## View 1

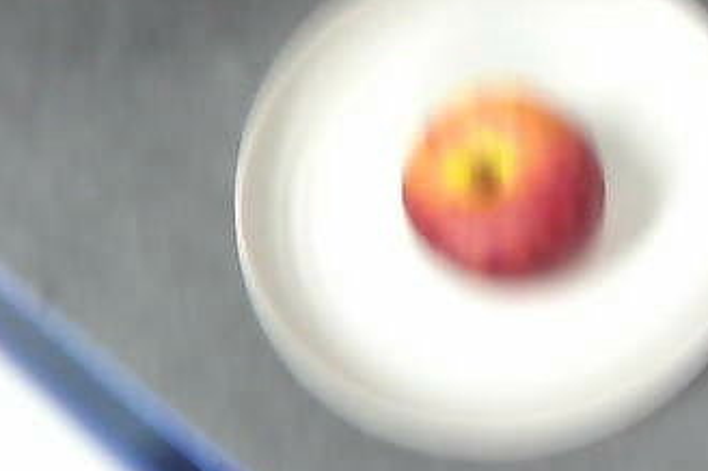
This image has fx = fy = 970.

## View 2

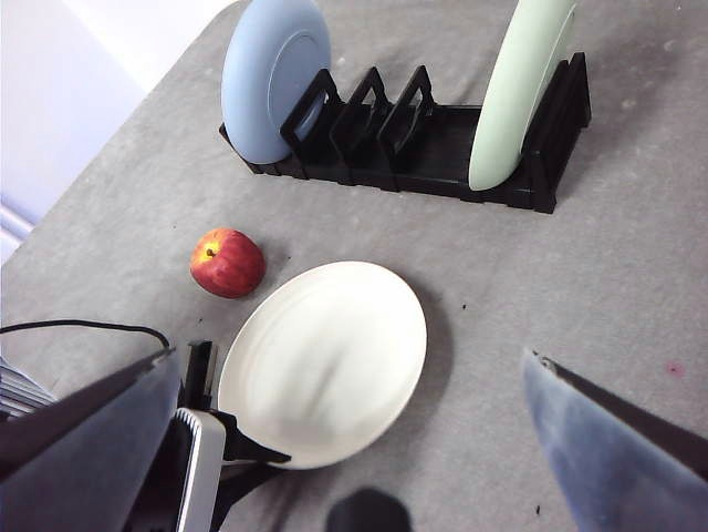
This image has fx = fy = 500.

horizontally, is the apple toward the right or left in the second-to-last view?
right

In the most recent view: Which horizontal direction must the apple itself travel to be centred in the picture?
right

